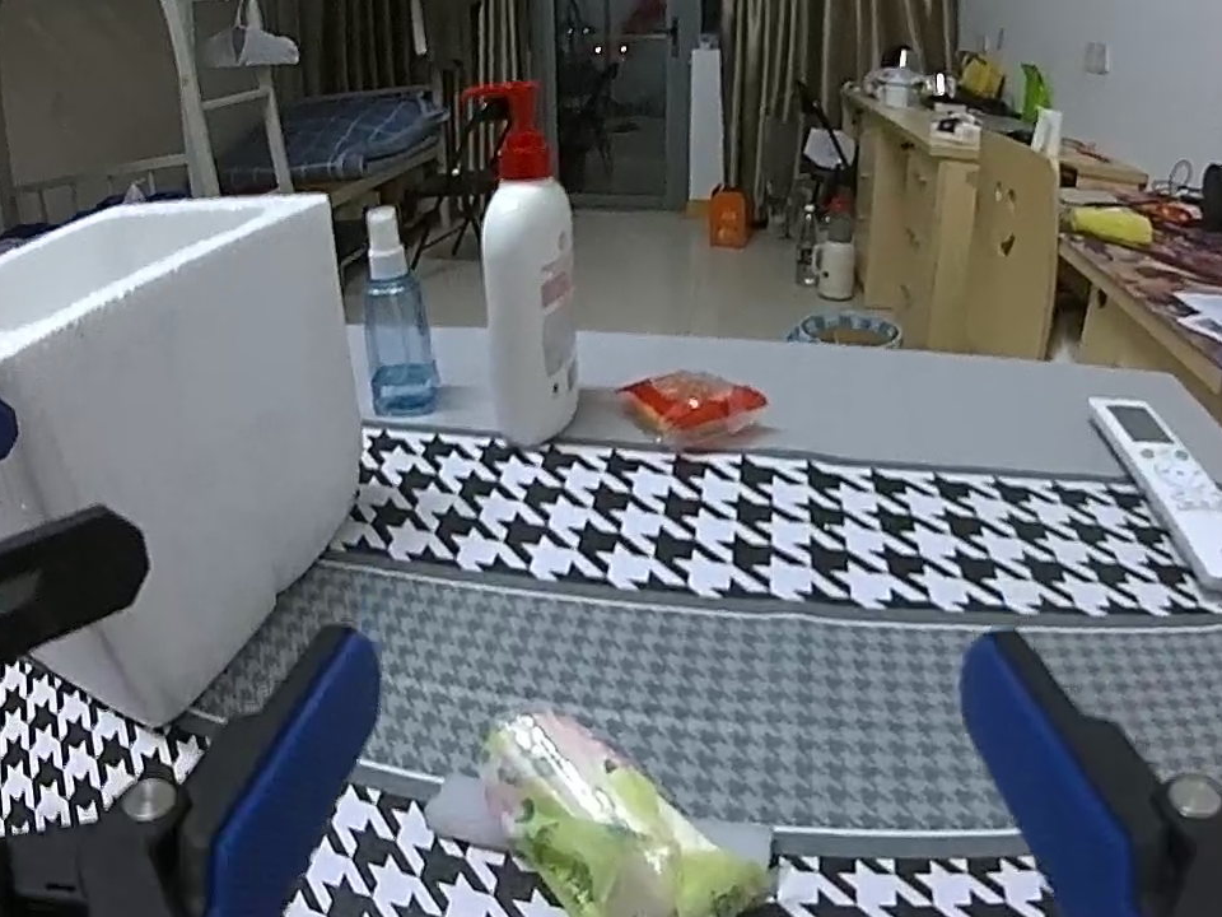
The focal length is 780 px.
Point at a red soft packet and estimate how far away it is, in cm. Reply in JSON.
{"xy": [693, 404], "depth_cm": 41.7}
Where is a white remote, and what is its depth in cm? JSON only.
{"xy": [1181, 474], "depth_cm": 35.9}
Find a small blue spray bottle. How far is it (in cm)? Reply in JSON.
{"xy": [399, 317], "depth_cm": 43.5}
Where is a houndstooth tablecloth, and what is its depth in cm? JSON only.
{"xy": [796, 547], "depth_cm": 34.4}
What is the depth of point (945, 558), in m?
0.335
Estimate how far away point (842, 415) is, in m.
0.453
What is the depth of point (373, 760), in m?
0.234
